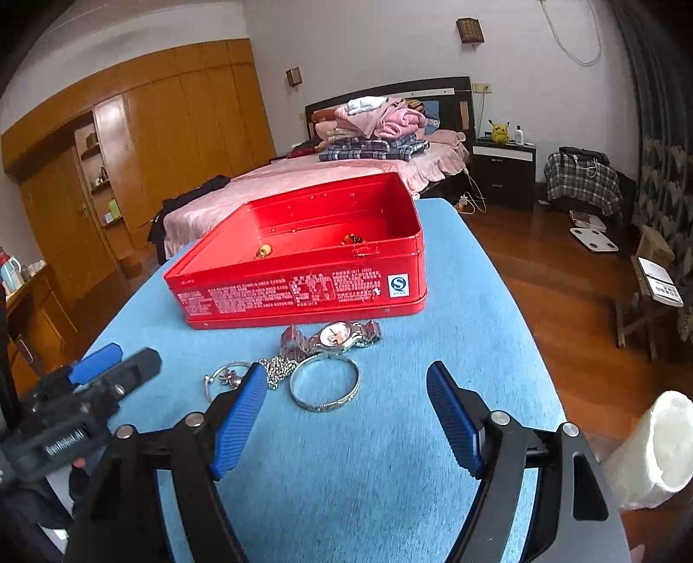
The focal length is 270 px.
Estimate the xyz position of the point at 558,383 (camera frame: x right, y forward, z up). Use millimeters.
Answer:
(631, 575, -262)

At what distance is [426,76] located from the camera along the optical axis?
1680mm

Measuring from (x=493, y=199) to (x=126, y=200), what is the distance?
359.0 cm

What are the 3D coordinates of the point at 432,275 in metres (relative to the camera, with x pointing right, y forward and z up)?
(0.084, 0.252, 0.019)

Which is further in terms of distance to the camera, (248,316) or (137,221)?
(137,221)

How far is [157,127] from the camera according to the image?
202.6 centimetres

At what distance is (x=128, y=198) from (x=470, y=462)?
11.153 ft

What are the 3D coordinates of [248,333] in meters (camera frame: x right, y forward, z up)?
(-0.091, 0.234, -0.035)

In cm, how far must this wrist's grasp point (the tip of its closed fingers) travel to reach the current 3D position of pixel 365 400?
4.3

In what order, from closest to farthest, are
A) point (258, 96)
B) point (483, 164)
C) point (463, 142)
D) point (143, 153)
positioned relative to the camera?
point (483, 164)
point (463, 142)
point (143, 153)
point (258, 96)

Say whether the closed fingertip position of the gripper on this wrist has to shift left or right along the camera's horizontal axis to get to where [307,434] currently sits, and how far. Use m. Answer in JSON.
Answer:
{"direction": "left", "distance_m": 0.025}

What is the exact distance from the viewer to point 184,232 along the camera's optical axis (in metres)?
1.154

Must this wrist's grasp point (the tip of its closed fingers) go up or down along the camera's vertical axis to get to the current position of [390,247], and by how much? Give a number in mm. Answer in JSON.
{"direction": "up", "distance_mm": 70}

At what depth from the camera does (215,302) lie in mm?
226

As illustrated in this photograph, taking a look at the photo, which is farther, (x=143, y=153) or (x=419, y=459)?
(x=143, y=153)

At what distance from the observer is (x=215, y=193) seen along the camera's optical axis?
1.498 m

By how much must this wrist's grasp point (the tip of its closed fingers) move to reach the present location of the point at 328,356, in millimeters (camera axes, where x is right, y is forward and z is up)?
(-15, 63, -9)

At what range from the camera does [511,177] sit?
148.2 centimetres

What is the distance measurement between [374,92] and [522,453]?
2.856m

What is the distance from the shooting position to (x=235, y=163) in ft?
9.914

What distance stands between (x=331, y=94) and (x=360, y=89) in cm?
39.5

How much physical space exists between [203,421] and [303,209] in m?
0.373

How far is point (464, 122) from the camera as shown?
67.40 inches

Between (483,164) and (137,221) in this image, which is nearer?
(483,164)

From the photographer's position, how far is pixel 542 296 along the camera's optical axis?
0.871 m

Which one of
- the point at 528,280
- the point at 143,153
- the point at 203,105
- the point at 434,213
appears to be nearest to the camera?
the point at 434,213

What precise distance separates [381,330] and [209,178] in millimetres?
3495
